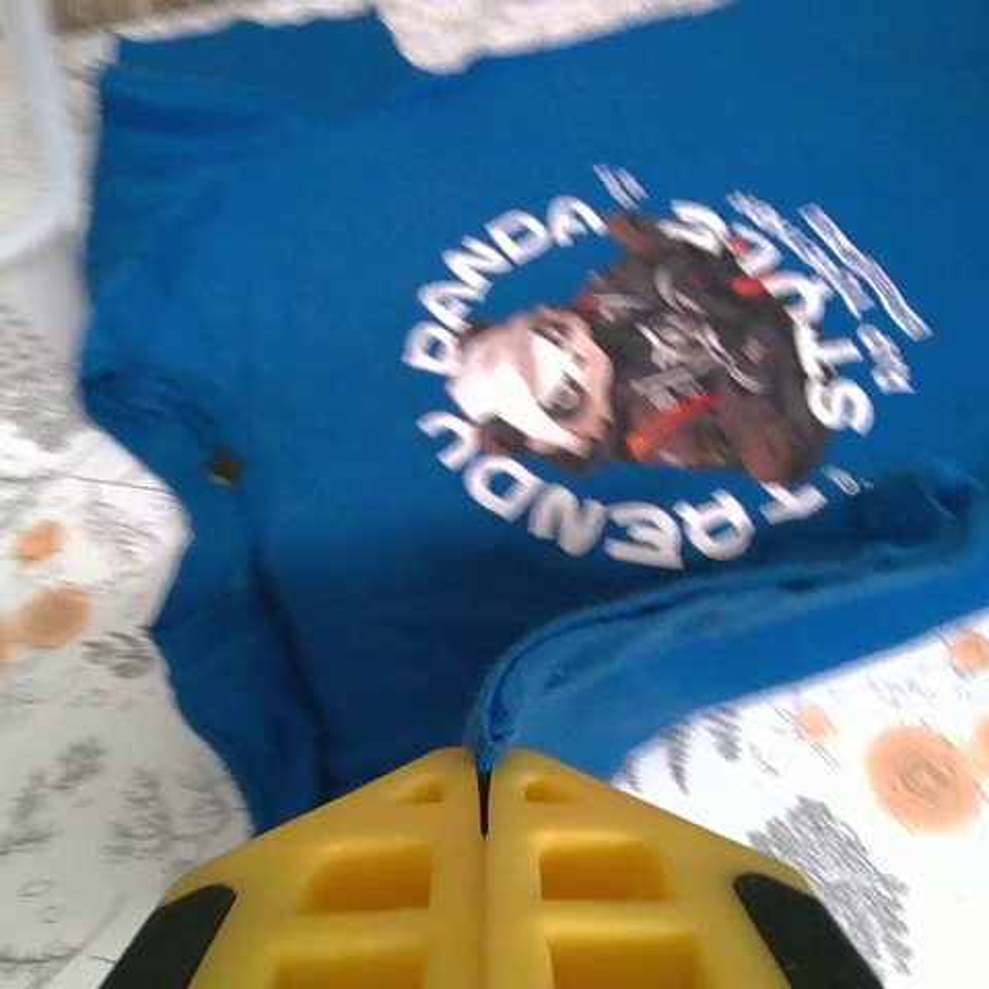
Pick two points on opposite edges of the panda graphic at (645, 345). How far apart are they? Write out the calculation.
True size ~ 16.4 cm
Endpoints: (460, 337), (795, 352)
Apparent size = sqrt((795 - 460)**2 + (352 - 337)**2) = 335 px
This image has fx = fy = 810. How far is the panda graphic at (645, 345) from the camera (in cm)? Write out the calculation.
Distance from the camera = focal length * true size / apparent size = 810 * 16.4 / 335 = 39.7 cm
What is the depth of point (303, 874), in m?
0.068
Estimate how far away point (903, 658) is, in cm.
31.9
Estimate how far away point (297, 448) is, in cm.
37.1
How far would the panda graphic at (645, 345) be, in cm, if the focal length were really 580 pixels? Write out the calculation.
Distance from the camera = focal length * true size / apparent size = 580 * 16.4 / 335 = 28.4 cm
